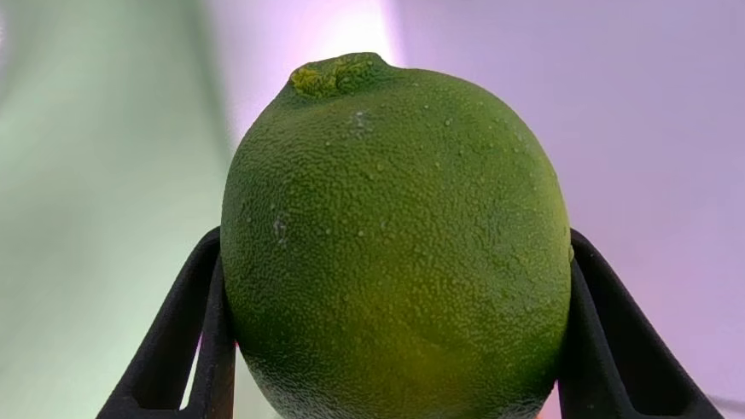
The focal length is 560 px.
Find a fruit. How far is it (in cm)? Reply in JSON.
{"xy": [397, 253], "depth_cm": 8.4}
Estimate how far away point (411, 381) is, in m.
0.087
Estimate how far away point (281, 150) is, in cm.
9.1
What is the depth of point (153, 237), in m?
0.322
